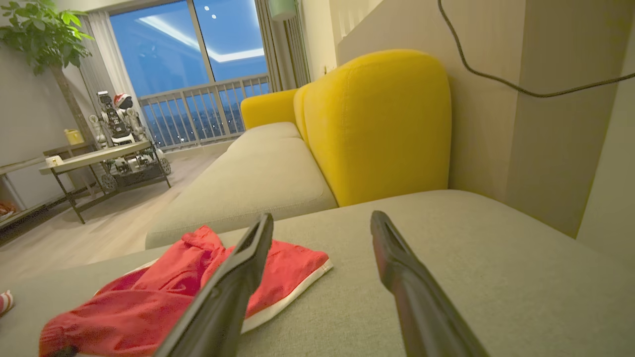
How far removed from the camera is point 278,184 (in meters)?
0.755

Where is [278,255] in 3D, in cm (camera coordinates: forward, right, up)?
(33.1, -5.3, -10.5)

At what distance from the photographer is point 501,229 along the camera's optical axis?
36.2 cm

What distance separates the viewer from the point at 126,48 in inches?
117.11

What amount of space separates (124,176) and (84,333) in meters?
2.664

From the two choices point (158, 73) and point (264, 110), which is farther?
point (158, 73)

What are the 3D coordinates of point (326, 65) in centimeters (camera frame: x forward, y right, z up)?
(195.5, 7.2, 88.3)

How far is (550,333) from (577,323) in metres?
0.030

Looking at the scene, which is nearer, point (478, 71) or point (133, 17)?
point (478, 71)

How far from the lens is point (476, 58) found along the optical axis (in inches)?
19.03

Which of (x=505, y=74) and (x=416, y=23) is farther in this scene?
(x=416, y=23)

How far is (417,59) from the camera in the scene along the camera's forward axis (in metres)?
0.532

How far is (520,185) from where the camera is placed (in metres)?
0.464

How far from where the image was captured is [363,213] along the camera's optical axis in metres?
0.474

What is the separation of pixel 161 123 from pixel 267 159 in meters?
2.981

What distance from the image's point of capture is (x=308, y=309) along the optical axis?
0.907 feet

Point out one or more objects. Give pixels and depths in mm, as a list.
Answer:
- garment [149, 297]: 271 mm
- yellow backrest [377, 124]: 555 mm

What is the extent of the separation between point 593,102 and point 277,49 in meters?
3.110
